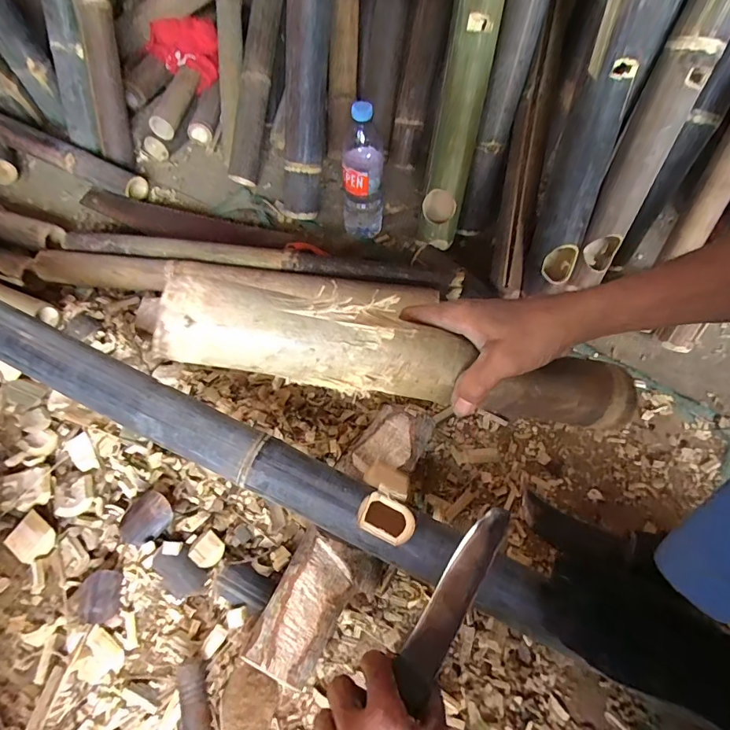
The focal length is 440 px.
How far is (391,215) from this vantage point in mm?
872

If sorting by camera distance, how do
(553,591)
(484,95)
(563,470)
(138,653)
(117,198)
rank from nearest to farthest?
(553,591), (138,653), (563,470), (484,95), (117,198)

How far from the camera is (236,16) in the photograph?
34.54 inches

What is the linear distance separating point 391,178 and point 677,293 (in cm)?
68.4

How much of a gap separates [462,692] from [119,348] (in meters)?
0.64

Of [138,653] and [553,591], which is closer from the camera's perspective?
[553,591]

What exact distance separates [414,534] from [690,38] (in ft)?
2.24

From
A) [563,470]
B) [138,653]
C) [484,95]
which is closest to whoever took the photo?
[138,653]

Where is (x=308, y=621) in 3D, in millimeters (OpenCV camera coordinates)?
(-55, 253, 434)

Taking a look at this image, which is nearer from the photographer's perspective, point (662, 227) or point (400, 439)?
point (400, 439)

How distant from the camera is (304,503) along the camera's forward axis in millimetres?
460

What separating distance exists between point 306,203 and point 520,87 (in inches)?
15.33

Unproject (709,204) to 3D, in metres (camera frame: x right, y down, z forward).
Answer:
(0.472, -0.220, 0.603)

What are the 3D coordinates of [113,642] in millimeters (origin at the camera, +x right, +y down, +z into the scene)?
(-266, 293, 466)

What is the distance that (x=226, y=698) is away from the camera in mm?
436

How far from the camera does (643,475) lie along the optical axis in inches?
23.02

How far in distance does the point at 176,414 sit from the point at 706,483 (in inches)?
26.22

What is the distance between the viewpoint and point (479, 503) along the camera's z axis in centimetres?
56.3

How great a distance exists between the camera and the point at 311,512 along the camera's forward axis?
46.0cm

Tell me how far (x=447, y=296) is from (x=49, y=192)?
0.82 metres

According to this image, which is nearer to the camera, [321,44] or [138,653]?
[138,653]

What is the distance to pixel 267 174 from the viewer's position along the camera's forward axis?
3.024 feet

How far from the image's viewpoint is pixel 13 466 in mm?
560
